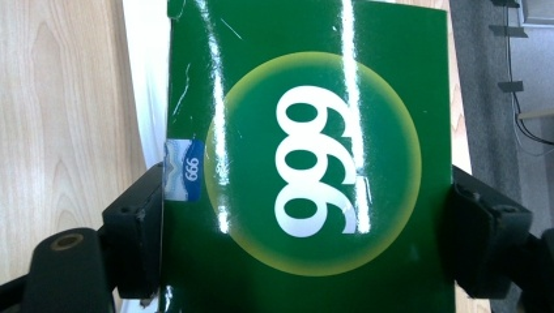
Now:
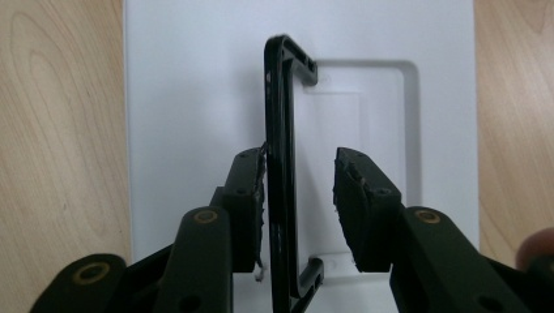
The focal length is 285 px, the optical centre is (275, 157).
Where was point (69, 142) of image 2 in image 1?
out of view
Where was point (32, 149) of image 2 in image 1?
out of view
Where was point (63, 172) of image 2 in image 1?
out of view
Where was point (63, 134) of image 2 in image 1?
out of view
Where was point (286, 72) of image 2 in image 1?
out of view
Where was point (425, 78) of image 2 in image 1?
out of view
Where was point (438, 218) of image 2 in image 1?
on the gripper
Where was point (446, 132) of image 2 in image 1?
out of view
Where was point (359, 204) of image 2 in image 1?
on the gripper
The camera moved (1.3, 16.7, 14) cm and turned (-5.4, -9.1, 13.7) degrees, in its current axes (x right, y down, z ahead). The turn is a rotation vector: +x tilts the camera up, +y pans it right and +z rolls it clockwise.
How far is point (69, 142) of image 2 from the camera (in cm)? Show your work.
In image 1: out of view, so can't triangulate
Depth ≈ 15.3 cm
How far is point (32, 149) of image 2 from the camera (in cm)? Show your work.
In image 1: out of view, so can't triangulate
Depth ≈ 15.2 cm
